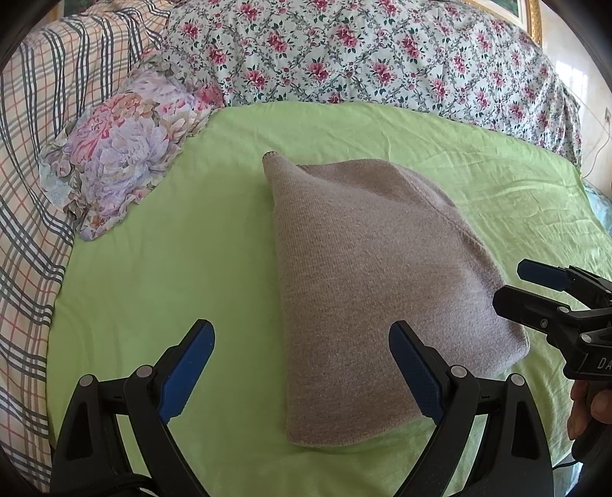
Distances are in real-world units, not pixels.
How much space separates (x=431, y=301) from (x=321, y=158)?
0.291m

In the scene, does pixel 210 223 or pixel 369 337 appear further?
pixel 210 223

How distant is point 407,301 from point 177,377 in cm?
15.5

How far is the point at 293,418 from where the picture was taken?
0.135m

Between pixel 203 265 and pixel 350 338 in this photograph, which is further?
pixel 203 265

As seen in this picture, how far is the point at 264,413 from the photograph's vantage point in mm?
155

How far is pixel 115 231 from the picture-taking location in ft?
1.002

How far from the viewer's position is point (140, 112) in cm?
33.0

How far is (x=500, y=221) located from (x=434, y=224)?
209 millimetres

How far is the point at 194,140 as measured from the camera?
423 millimetres

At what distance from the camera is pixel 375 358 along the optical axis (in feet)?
0.470

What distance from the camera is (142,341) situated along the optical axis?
0.193m

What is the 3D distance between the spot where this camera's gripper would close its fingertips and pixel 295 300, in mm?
39

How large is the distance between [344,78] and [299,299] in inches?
20.13

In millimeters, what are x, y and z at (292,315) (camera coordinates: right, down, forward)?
(-7, 43, 165)

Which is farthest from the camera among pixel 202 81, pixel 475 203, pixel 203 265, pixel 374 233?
pixel 202 81

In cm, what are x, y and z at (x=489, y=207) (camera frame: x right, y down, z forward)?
(32.7, -8.3, 31.0)

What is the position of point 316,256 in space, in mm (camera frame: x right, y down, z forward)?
(11, 1, 183)

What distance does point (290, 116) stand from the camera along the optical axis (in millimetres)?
434

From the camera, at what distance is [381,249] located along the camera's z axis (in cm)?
18.7

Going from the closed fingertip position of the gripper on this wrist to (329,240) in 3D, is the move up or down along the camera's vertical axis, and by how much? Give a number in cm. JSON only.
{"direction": "up", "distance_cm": 4.7}

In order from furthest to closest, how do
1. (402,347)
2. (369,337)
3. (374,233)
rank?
(374,233) → (369,337) → (402,347)

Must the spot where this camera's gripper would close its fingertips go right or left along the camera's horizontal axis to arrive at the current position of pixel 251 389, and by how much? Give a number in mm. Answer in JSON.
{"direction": "left", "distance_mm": 41}

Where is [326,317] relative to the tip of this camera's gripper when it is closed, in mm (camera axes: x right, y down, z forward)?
(17, 8, 26)

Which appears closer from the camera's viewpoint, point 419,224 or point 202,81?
point 419,224

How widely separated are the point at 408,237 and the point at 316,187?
0.107 meters

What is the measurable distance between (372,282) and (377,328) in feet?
0.114
